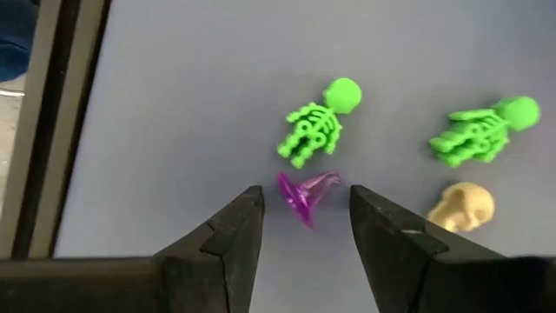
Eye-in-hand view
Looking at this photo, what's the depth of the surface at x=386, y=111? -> 10.4 cm
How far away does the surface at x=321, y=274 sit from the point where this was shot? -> 11.4 cm
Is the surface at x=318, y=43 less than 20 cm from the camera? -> yep
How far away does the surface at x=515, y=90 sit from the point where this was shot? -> 10.5 cm
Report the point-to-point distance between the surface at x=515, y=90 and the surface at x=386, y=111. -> 5.0 cm
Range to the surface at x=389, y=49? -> 10.1 cm
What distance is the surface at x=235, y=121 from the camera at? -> 10.3 cm
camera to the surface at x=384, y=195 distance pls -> 10.9 cm
